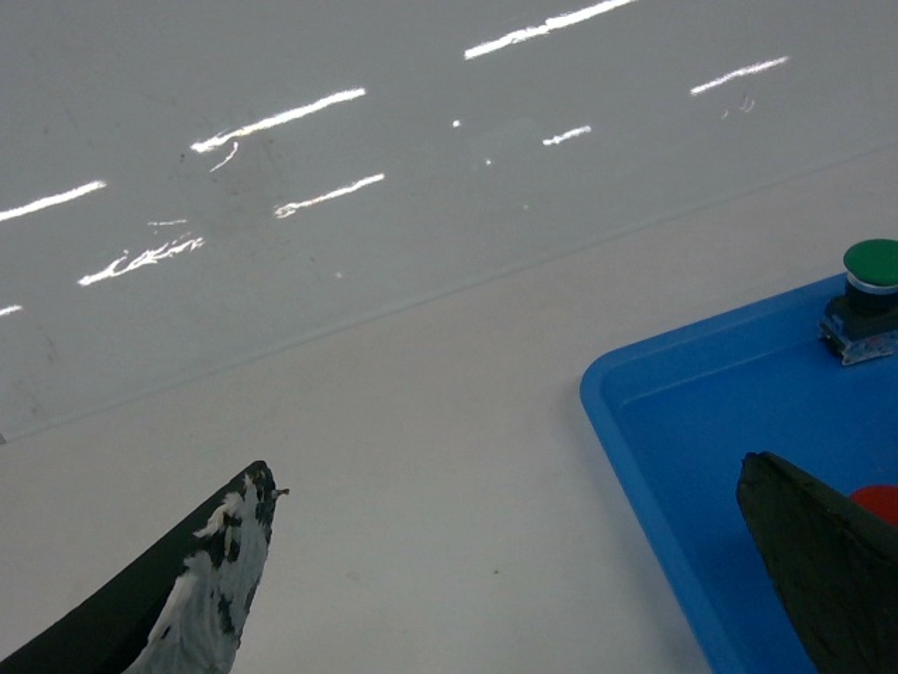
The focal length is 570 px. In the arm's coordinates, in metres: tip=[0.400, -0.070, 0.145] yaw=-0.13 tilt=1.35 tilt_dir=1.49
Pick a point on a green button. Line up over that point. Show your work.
Green button: at (872, 260)
Spot straight below the gripper: below the image
Error right in the image ≈ 0.194 m
Error up in the image ≈ 0.210 m
Image right, in the arm's axes = (cos(yaw), sin(yaw)) = (cos(-0.13), sin(-0.13)) = (0.992, -0.130)
Image up, in the arm's axes = (-sin(yaw), cos(yaw)) = (0.130, 0.992)
Move = error right × image right + error up × image up = 0.194 × (0.992, -0.130) + 0.210 × (0.130, 0.992) = (0.220, 0.183) m
Goal = tip + move = (0.400, -0.070) + (0.220, 0.183) = (0.620, 0.113) m
Distance to move = √(0.220² + 0.183²) = 0.286 m
Lined up before the move (within 0.02 m)? 0.286 ≥ 0.02, so no
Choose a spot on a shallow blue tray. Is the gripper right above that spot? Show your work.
Shallow blue tray: at (731, 385)
Spot straight below the gripper: below the image
Error right in the image ≈ 0.118 m
Error up in the image ≈ 0.198 m
Image right, in the arm's axes = (cos(yaw), sin(yaw)) = (cos(-0.13), sin(-0.13)) = (0.992, -0.130)
Image up, in the arm's axes = (-sin(yaw), cos(yaw)) = (0.130, 0.992)
Move = error right × image right + error up × image up = 0.118 × (0.992, -0.130) + 0.198 × (0.130, 0.992) = (0.143, 0.181) m
Goal = tip + move = (0.400, -0.070) + (0.143, 0.181) = (0.543, 0.111) m
Distance to move = √(0.143² + 0.181²) = 0.231 m
Lined up (within 0.02 m)? 0.231 ≥ 0.02, so no
